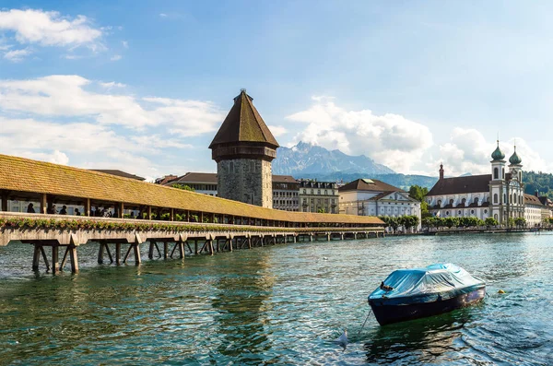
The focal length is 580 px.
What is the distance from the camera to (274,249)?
2643 inches

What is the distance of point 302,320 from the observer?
19.7 m

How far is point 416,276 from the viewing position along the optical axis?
1995 cm

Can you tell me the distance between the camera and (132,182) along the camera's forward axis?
4241 cm

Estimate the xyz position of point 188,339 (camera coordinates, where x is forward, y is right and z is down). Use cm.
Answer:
(1692, -258, 460)

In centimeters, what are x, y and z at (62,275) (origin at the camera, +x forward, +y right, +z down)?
(3219, -1196, 514)

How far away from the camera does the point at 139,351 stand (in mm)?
15562

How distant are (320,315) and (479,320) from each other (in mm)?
5570

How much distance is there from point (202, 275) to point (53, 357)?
1901cm

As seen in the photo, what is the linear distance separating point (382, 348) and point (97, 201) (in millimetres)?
27739

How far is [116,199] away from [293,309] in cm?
1978

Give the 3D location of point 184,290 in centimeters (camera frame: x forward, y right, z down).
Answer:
(2670, -425, 499)

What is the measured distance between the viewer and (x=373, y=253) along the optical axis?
195 ft

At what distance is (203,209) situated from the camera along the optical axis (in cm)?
5312

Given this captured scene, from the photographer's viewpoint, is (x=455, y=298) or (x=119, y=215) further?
(x=119, y=215)

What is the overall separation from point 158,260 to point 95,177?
11733mm

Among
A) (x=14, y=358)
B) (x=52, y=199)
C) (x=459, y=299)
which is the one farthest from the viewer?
(x=52, y=199)

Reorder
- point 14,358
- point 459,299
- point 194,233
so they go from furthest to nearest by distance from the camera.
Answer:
point 194,233, point 459,299, point 14,358

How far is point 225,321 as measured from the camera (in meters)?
19.4

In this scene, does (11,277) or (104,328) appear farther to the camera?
(11,277)

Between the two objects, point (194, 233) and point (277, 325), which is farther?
point (194, 233)

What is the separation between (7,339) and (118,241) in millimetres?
23057

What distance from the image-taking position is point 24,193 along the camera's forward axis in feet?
106
